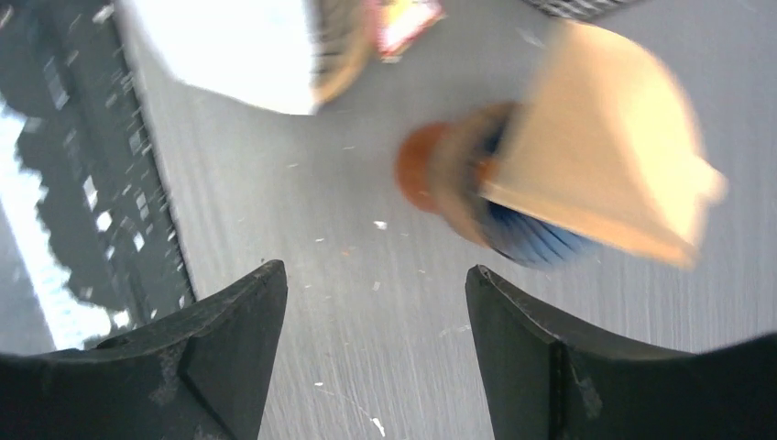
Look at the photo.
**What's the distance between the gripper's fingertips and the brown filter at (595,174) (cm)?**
13.2cm

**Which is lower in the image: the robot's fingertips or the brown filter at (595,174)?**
the robot's fingertips

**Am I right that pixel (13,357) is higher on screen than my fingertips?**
no

